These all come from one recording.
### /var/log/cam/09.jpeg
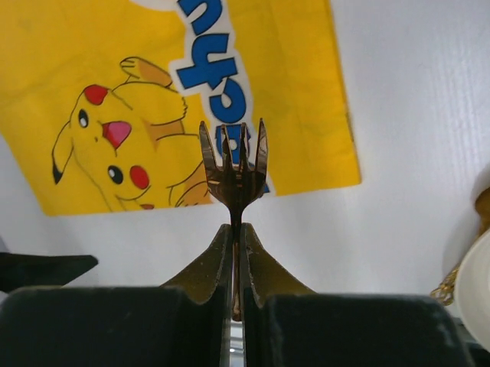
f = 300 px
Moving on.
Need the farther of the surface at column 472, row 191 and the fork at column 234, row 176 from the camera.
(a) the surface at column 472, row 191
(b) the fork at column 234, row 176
(a)
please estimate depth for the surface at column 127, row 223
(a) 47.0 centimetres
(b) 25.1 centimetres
(a)
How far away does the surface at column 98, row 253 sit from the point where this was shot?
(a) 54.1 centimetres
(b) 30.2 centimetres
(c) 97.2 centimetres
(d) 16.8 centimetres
(a)
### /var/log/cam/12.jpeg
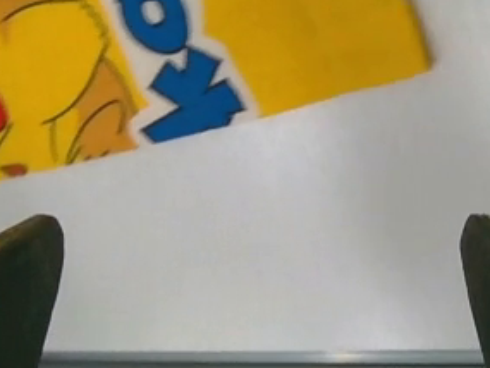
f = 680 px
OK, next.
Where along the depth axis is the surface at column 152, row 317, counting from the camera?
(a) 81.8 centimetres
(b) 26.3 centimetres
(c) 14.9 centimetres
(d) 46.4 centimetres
(d)
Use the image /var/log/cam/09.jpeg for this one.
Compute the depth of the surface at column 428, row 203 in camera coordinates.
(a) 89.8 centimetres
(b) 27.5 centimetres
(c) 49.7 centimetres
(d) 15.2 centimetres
(b)
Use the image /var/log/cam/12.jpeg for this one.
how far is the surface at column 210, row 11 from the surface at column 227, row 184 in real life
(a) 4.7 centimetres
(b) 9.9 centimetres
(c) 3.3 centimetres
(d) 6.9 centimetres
(b)
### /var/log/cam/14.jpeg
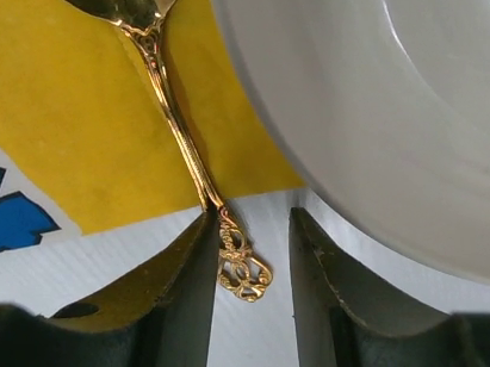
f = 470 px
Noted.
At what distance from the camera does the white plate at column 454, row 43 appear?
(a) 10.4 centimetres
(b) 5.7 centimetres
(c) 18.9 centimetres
(a)
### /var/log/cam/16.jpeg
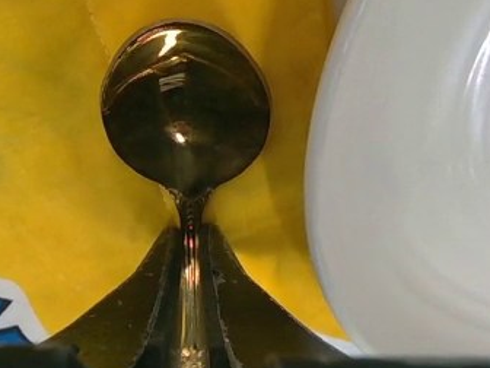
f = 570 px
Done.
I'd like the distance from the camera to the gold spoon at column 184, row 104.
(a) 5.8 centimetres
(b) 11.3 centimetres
(b)
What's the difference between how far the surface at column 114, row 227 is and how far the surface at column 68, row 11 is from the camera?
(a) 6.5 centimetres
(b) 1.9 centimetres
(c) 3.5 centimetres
(c)
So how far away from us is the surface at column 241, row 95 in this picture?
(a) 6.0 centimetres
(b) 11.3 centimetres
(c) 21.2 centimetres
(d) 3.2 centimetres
(b)
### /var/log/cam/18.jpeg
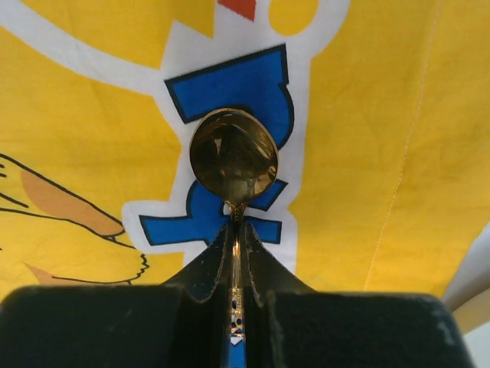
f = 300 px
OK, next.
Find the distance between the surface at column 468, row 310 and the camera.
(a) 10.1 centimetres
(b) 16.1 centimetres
(b)
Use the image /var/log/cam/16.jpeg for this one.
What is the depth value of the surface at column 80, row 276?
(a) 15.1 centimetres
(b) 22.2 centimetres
(a)
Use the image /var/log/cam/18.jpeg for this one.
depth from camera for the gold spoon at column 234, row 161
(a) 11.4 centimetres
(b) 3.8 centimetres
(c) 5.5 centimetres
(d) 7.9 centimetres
(a)
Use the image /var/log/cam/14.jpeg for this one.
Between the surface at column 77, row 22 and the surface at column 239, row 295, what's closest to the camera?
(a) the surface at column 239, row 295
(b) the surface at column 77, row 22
(b)
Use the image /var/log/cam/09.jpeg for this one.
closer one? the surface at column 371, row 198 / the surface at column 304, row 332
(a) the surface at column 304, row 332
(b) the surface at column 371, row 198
(a)
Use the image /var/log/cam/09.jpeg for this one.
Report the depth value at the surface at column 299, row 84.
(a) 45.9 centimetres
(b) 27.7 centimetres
(b)
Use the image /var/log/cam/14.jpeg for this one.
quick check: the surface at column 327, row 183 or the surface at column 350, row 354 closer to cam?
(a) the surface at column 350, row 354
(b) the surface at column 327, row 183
(a)
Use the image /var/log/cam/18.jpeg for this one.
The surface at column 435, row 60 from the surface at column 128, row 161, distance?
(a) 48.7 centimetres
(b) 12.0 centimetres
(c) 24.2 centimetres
(b)
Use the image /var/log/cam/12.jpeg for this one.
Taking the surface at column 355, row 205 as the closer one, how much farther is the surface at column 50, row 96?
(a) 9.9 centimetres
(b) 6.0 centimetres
(b)
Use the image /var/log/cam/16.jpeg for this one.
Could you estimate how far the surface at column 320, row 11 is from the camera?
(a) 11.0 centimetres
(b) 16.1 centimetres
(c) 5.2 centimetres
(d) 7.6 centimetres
(a)
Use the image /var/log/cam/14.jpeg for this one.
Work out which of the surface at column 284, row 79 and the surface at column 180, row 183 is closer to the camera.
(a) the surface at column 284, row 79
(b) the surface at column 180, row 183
(a)
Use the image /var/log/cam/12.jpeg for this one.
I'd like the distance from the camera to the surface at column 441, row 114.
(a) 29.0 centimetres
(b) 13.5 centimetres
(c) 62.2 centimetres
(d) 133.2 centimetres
(a)
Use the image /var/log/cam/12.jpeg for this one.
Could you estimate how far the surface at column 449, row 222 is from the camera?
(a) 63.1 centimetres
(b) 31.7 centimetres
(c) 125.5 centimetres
(b)
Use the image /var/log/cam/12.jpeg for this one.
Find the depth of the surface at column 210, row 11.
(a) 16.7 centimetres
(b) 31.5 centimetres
(b)
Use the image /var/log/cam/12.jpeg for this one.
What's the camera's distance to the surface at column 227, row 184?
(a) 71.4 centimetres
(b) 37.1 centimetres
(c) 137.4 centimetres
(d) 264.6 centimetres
(b)
